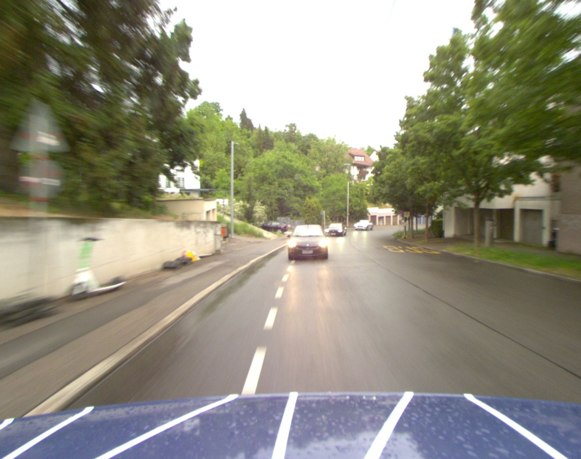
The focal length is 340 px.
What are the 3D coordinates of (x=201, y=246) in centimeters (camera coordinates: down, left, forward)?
(69, 369, 1425)

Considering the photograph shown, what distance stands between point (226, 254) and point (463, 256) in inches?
446

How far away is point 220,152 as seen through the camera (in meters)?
71.5

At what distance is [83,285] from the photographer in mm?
6343

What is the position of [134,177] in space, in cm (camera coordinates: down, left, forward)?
(-144, 430, 941)

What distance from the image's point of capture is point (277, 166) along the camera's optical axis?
52799 millimetres

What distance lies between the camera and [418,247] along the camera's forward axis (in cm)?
2243

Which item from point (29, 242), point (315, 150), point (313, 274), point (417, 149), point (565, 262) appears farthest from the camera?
point (315, 150)

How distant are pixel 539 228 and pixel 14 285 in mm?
23812

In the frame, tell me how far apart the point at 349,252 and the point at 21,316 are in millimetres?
14377

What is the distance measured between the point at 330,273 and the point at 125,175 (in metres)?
6.65

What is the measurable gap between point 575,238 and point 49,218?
62.9 feet

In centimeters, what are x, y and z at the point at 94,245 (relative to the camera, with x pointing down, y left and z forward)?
(33, 418, 733)

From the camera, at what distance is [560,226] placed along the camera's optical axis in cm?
1539

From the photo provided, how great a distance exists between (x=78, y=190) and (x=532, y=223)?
76.6ft

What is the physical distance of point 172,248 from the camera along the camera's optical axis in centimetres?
1151

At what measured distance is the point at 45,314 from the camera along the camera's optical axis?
16.9 feet

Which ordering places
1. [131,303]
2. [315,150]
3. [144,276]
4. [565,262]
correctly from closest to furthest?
[131,303] < [144,276] < [565,262] < [315,150]

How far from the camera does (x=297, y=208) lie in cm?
4954

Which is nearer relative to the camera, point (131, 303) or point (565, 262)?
point (131, 303)

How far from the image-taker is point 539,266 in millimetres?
11583

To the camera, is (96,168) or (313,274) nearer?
(96,168)

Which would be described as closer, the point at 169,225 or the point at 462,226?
the point at 169,225
